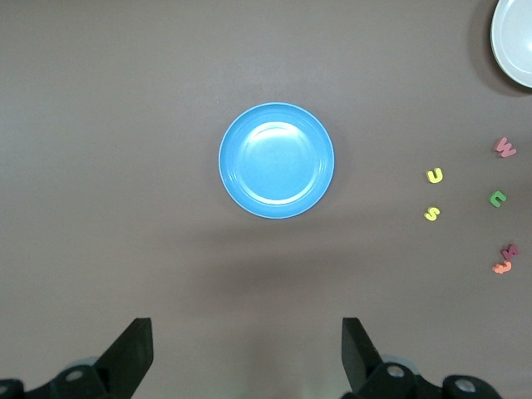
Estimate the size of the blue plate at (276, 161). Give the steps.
Actual size ≈ 19.6 cm
Opposite edges: (276, 103), (276, 218)
Size in pixels = 218 - 103 = 115 px
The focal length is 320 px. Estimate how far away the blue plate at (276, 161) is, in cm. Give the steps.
Depth = focal length · actual size / size in pixels = 320 · 19.6 / 115 = 54.5 cm
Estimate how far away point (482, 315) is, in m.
0.61
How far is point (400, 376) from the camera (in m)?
0.10
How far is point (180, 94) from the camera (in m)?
0.56
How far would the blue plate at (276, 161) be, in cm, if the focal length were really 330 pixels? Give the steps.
Depth = focal length · actual size / size in pixels = 330 · 19.6 / 115 = 56.2 cm
